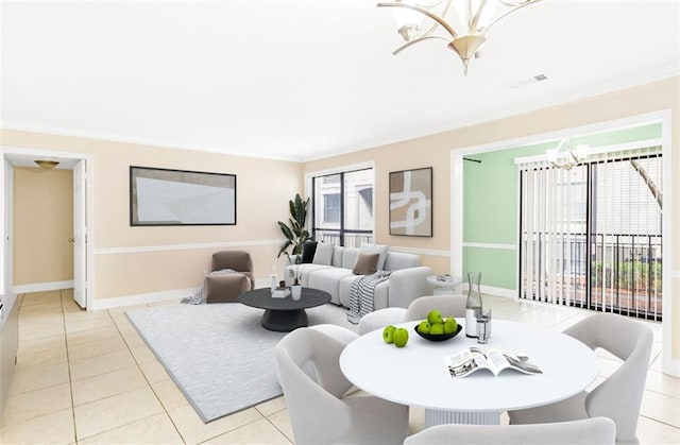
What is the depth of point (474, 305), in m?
1.851
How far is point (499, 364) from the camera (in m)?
1.459
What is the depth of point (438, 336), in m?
1.731
